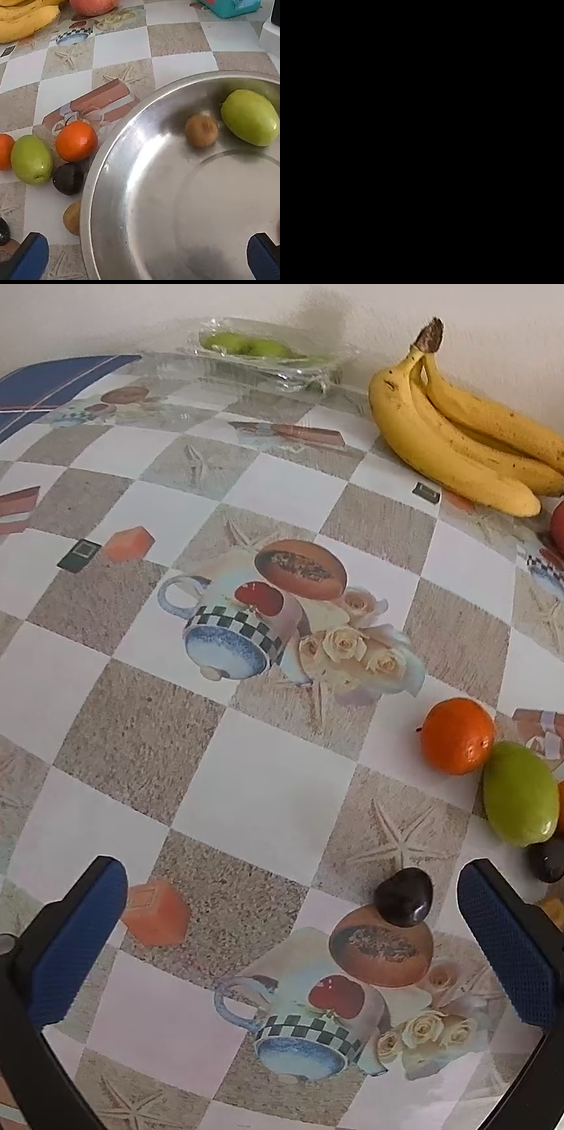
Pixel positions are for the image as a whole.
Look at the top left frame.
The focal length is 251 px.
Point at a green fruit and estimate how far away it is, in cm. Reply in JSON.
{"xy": [249, 115], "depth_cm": 17.3}
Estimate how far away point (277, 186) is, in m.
0.182
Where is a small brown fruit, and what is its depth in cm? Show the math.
Position in the image: (73, 217)
Edges: (70, 233), (71, 203)
Size in pixels = √((71 - 70)² + (233 - 203)²) = 30 px
True size ≈ 2.3 cm
Depth = focal length × true size / size in pixels = 251 × 2.3 / 30 = 19.2 cm
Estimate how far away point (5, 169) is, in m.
0.218
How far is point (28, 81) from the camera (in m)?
0.269
